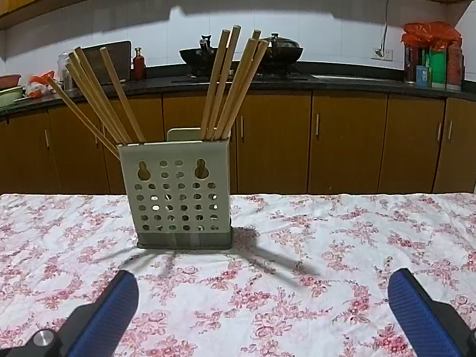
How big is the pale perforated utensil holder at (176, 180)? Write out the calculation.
Physical span ≈ 15.6 cm
Edge pixels: (172, 129), (177, 248)
Span in the image = √((177 - 172)² + (248 - 129)²) = 119 px
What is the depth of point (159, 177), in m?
0.342
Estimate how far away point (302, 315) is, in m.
0.280
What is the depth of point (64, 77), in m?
1.772
